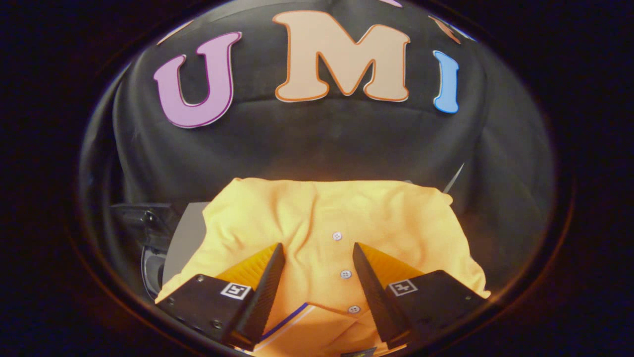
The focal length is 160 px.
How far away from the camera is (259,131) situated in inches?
16.28

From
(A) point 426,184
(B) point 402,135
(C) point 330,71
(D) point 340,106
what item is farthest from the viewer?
(A) point 426,184

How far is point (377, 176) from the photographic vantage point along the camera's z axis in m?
0.632

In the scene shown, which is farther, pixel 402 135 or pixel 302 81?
pixel 402 135

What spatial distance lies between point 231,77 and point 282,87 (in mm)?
149

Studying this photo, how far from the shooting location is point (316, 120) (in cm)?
42.7

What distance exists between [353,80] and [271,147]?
32.7cm

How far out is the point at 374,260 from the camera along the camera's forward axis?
0.332ft

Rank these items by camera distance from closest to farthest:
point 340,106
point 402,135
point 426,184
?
1. point 340,106
2. point 402,135
3. point 426,184

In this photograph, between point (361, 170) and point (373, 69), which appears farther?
point (361, 170)

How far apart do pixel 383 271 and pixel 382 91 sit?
506 mm

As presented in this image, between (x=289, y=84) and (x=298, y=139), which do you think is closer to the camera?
(x=289, y=84)

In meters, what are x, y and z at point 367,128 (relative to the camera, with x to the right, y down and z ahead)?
(0.146, -0.206, 0.475)

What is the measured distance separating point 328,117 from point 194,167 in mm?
479

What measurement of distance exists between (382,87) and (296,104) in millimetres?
259

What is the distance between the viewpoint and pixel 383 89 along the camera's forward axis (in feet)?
1.243

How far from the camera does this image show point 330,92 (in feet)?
1.219

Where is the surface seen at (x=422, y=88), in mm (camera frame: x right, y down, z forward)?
(345, -381, 375)

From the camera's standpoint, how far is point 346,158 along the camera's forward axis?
0.545 metres

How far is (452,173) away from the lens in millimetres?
721

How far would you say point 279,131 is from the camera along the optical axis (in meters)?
0.426

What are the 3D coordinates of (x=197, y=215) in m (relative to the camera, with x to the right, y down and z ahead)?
(-0.398, 0.114, 0.404)

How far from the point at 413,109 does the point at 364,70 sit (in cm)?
23.7
